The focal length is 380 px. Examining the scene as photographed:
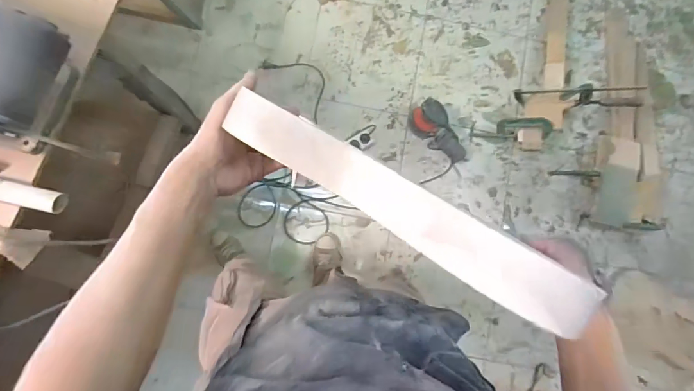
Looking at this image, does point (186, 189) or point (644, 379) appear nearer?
point (186, 189)

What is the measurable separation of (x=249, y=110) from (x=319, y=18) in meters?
1.185

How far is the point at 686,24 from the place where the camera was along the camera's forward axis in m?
1.346

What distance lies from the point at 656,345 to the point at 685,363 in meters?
0.090

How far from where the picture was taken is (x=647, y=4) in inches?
53.08

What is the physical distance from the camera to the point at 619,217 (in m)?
1.365

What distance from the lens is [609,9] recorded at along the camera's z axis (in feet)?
4.518

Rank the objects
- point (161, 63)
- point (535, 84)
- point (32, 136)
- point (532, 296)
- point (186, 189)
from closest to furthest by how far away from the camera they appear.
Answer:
point (532, 296), point (186, 189), point (32, 136), point (161, 63), point (535, 84)

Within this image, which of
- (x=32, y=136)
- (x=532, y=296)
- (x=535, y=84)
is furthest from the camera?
(x=535, y=84)

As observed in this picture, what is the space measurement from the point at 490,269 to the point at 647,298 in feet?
4.875

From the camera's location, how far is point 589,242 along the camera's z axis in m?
1.414

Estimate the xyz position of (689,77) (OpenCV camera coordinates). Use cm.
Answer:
(121.4, -41.9, 137.6)

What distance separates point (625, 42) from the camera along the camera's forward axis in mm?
1366

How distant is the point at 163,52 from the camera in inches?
47.45

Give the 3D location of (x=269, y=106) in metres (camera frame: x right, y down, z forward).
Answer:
(-0.071, -0.081, 0.348)

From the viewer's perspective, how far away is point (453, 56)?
1411 mm

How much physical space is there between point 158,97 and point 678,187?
1.804m

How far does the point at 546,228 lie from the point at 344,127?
0.816 metres

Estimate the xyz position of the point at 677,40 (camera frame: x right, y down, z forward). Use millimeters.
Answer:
(1165, -548, 1362)

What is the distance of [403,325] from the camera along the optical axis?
1.356 feet

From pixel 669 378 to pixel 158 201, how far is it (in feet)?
5.698

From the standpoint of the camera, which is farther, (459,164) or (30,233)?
(459,164)

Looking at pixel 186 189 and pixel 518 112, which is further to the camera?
pixel 518 112
